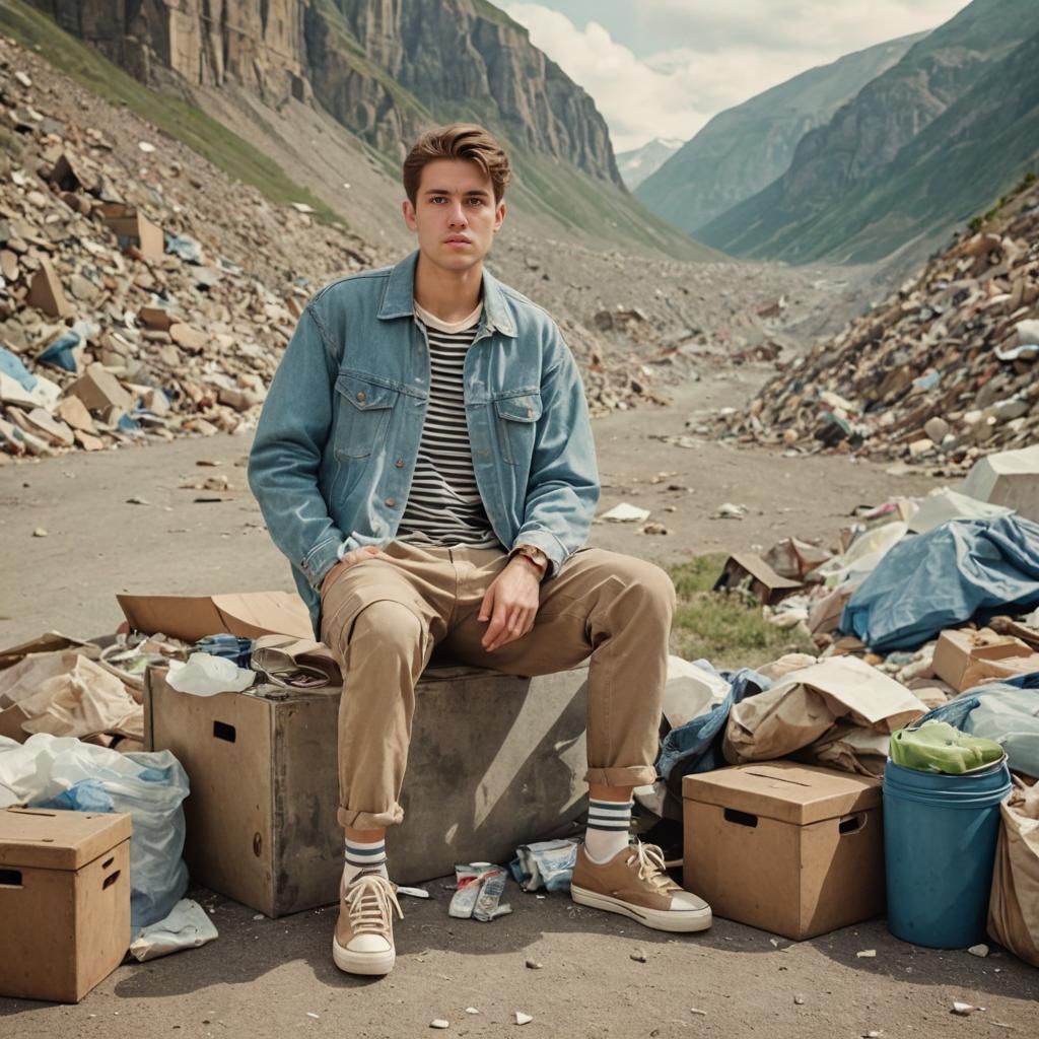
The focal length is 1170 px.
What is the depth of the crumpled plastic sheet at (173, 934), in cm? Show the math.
Edges: (129, 955), (209, 916)
Real size ≈ 21.6 cm
Apparent size = sqrt((209 - 129)^2 + (955 - 916)^2) = 89 px
Depth = focal length * real size / apparent size = 1170 * 21.6 / 89 = 284.0 cm
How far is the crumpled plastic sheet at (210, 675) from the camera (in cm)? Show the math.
Edges: (168, 667), (252, 685)
Real size ≈ 22.8 cm
Apparent size = sqrt((252 - 168)^2 + (685 - 667)^2) = 86 px
Depth = focal length * real size / apparent size = 1170 * 22.8 / 86 = 310.2 cm
